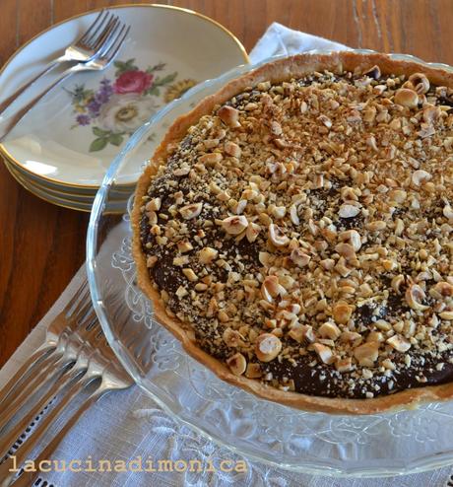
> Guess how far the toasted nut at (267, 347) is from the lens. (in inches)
19.0 inches.
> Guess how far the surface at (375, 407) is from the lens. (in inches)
18.8 inches.
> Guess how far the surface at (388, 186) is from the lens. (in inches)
20.2 inches.
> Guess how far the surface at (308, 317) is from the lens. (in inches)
19.3 inches.
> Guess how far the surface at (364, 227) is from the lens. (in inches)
19.9 inches.
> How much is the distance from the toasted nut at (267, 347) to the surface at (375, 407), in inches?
Close to 2.4 inches.
